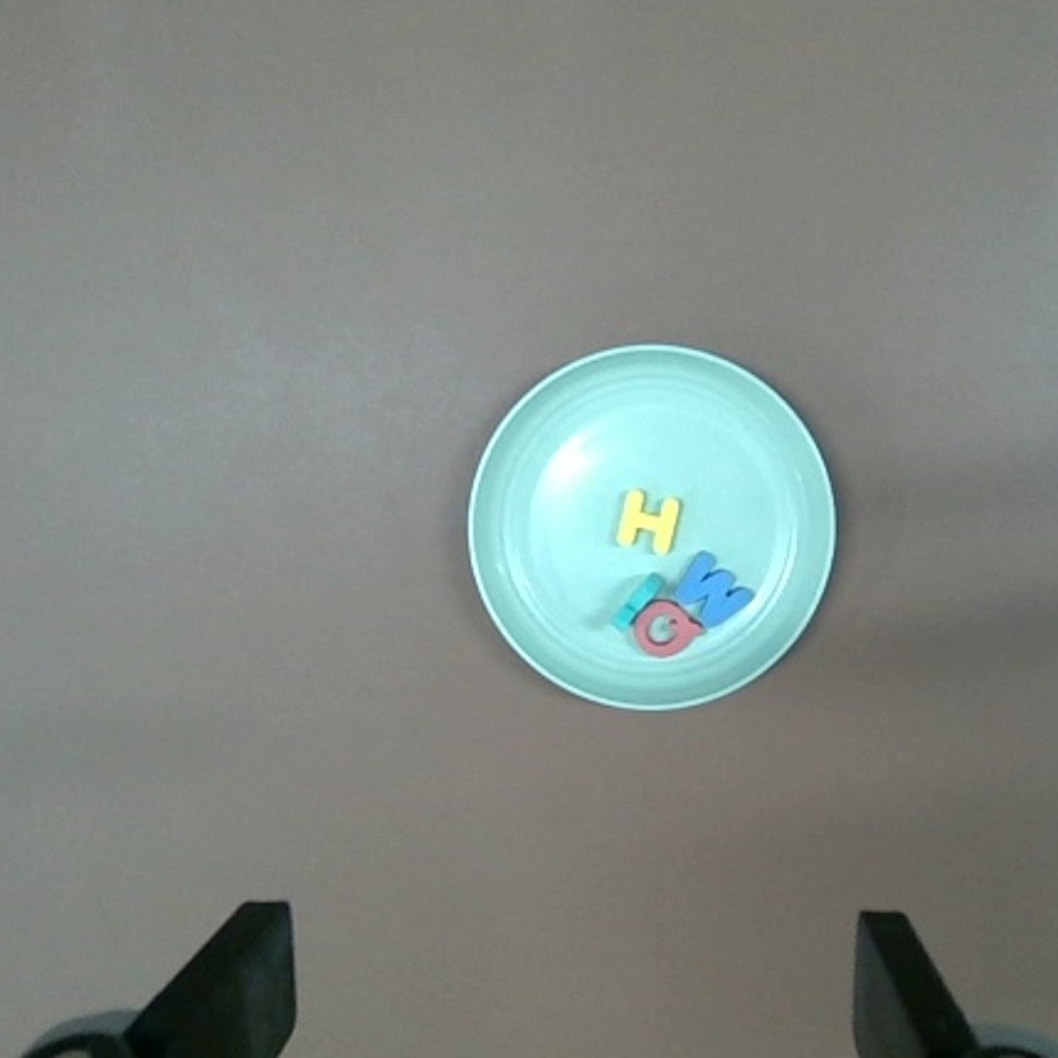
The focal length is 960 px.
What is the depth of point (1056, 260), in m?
0.523
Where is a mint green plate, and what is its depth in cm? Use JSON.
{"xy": [664, 420], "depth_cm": 53.1}
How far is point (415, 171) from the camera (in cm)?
51.6
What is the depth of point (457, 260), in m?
0.523
